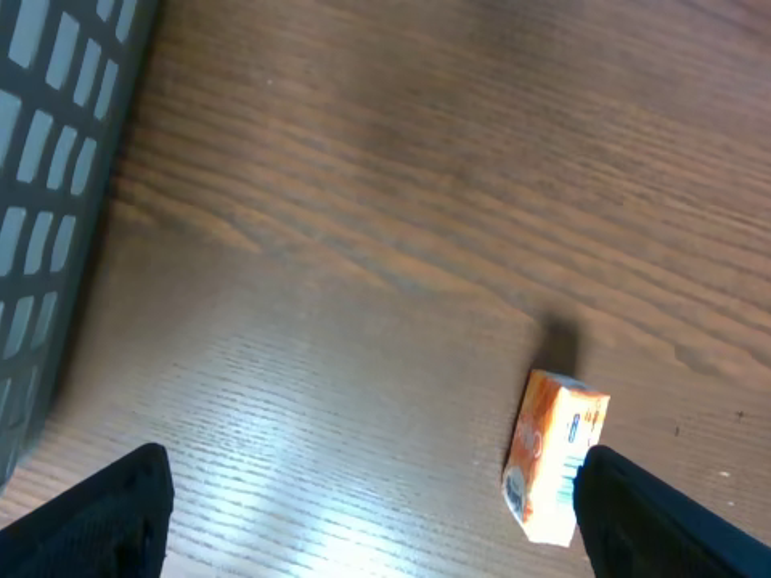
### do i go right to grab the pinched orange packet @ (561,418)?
yes

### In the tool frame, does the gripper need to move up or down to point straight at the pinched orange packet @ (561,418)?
down

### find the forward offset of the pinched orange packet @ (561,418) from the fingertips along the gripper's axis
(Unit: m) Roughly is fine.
0.12 m

